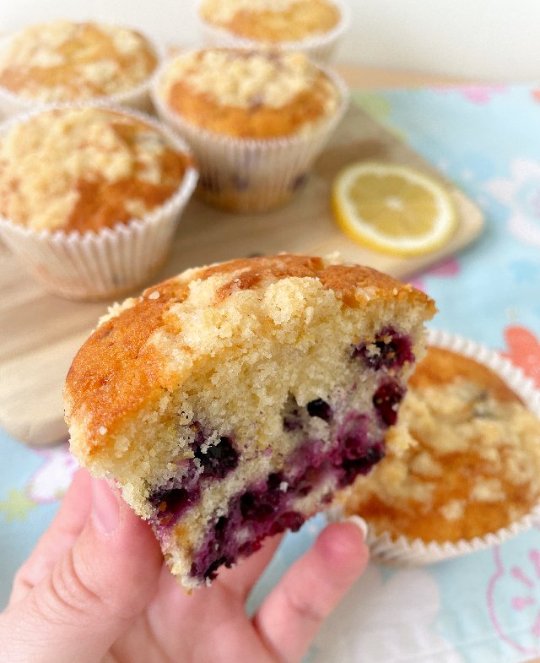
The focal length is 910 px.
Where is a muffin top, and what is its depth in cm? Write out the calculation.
Pixel: (250, 92)
Endpoints: (160, 85), (341, 100)
Apparent size = √((341 - 160)² + (100 - 85)²) = 182 px
True size ≈ 6.7 cm
Distance from the camera = focal length × true size / apparent size = 910 × 6.7 / 182 = 33.5 cm
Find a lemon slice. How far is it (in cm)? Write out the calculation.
Pixel: (392, 208)
Endpoints: (332, 188), (455, 228)
Apparent size = √((455 - 332)² + (228 - 188)²) = 129 px
True size ≈ 5.0 cm
Distance from the camera = focal length × true size / apparent size = 910 × 5.0 / 129 = 35.3 cm
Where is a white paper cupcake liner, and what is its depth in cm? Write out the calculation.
Pixel: (251, 158)
Endpoints: (158, 114), (313, 160)
Apparent size = √((313 - 158)² + (160 - 114)²) = 162 px
True size ≈ 6.1 cm
Distance from the camera = focal length × true size / apparent size = 910 × 6.1 / 162 = 34.3 cm
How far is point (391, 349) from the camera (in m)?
0.228
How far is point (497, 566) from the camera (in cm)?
27.3
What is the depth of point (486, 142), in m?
0.408
